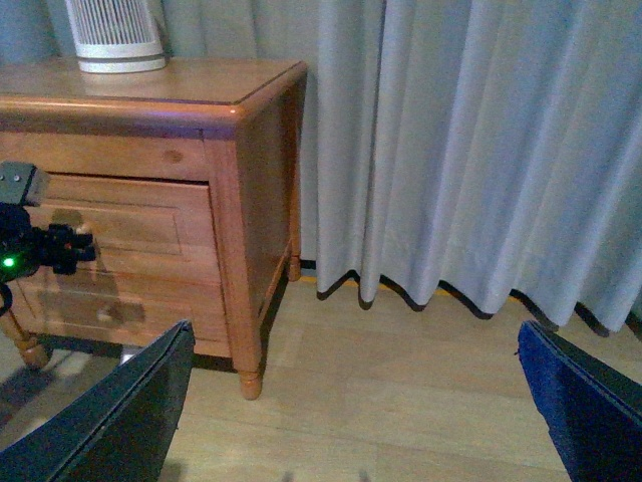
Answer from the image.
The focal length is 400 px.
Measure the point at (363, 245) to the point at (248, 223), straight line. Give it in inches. I'd say 16.1 inches.
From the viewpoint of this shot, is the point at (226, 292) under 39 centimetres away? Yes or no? no
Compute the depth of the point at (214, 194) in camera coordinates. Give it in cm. About 48.5 centimetres.
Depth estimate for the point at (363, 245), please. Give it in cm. Maybe 89.3 centimetres.
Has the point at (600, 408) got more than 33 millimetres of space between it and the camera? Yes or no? yes
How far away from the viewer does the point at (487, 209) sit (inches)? Roughly 32.6 inches from the viewpoint.
